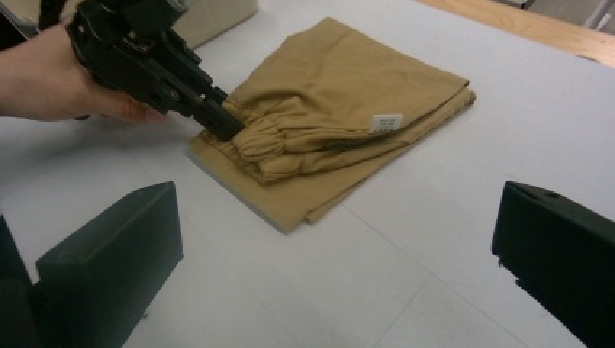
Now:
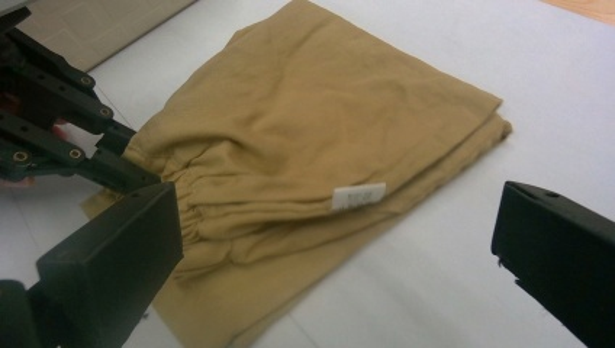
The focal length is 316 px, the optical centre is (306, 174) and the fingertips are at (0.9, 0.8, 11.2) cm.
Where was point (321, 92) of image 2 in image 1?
[349, 75]
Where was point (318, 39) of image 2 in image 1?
[344, 44]
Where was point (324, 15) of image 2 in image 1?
[347, 29]
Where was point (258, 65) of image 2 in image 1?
[307, 57]
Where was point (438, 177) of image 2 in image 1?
[432, 121]
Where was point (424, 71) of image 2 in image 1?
[417, 64]
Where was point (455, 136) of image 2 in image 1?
[441, 98]
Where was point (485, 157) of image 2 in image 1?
[460, 114]
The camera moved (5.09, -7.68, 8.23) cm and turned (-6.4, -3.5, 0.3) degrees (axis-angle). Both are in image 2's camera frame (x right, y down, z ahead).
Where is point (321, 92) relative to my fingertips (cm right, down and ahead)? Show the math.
Same point in image 1: (349, 75)
Lens distortion: small
With the camera's turn undone = (349, 75) rotated by (6.4, 3.5, -0.3) degrees = (371, 33)
Parallax in y = 33 - 92 = -59 px
Pixels from centre = 33 - 174 = -141 px
Depth = (focal length * move down - pixels from centre * move ahead) / parallax = (316 * (-7.68) - (-141) * 8.23) / (-59) = (-2426.88 - (-1160.43)) / (-59) = -1266.45 / (-59) = 21.5 cm
Right of the camera = (x - centre x) * depth / focal length = (321 - 306) * 21.5 / 316 = 1.0 cm
Down from the camera = (y - centre y) * depth / focal length = (92 - 174) * 21.5 / 316 = -5.6 cm
From the fingertips = (right, down, depth) - fingertips = (1.0, -5.6, 21.5) - (0.9, 0.8, 11.2) = (0.1, -6.4, 10.3) cm
Would the fingertips close on that exact spot? no
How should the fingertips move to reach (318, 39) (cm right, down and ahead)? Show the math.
Same point in image 1: (344, 44)
Lens distortion: small
With the camera's turn undone = (344, 44) rotated by (6.4, 3.5, -0.3) degrees = (366, -1)
Parallax in x = 366 - 318 = 48 px
Pixels from centre = 366 - 306 = 60 px
Depth = (focal length * move right - pixels from centre * move ahead) / parallax = (316 * 5.09 - 60 * 8.23) / 48 = (1608.44 - 493.8) / 48 = 1114.64 / 48 = 23.2 cm
Right of the camera = (x - centre x) * depth / focal length = (318 - 306) * 23.2 / 316 = 0.9 cm
Down from the camera = (y - centre y) * depth / focal length = (39 - 174) * 23.2 / 316 = -9.9 cm
From the fingertips = (right, down, depth) - fingertips = (0.9, -9.9, 23.2) - (0.9, 0.8, 11.2) = (0.0, -10.7, 12.0) cm
Would the fingertips close on that exact spot? no
